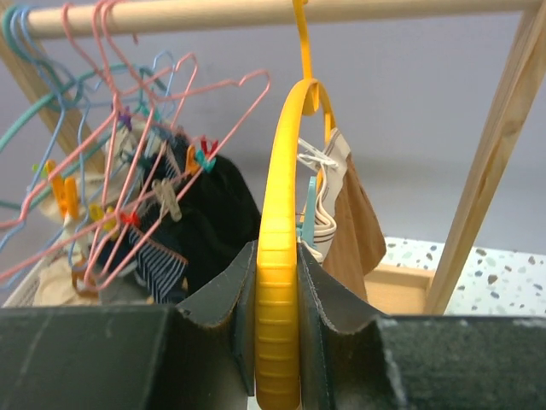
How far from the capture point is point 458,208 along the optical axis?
0.40 metres

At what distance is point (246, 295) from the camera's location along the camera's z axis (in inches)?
3.45

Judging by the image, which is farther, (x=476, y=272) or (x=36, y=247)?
(x=36, y=247)

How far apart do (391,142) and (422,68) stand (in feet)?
0.46

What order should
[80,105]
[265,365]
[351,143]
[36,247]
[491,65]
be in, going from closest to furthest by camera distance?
1. [265,365]
2. [80,105]
3. [491,65]
4. [351,143]
5. [36,247]

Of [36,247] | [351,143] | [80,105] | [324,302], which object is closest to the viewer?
[324,302]

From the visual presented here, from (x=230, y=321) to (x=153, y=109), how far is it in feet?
1.66

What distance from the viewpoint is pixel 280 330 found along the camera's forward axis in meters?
0.10

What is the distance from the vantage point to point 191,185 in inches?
18.33

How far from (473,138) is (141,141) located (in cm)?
52.9

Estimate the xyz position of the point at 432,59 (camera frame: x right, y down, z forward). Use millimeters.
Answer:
(223, -220, 486)

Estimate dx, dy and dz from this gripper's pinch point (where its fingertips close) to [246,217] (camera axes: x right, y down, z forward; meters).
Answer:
(-0.048, -0.007, 0.349)

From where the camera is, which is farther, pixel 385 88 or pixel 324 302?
pixel 385 88

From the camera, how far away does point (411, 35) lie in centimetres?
47.1

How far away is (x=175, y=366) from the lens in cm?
3.6

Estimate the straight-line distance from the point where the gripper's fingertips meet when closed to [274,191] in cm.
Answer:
3.3

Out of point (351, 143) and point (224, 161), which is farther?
point (351, 143)

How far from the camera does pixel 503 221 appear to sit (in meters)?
0.67

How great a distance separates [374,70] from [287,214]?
0.48 metres

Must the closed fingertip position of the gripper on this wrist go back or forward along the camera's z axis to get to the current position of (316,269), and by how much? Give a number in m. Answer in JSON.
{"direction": "back", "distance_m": 0.041}

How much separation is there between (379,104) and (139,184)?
405 millimetres

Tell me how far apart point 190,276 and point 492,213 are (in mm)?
588

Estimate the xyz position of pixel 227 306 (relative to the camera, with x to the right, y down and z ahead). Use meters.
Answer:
(-0.012, 0.023, 0.079)

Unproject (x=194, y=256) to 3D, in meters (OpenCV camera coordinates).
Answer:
(-0.121, 0.066, 0.474)

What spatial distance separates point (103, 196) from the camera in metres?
0.42

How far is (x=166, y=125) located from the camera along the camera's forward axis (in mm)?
520

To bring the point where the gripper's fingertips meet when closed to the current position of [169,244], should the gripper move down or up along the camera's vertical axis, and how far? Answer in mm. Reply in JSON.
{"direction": "down", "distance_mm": 29}
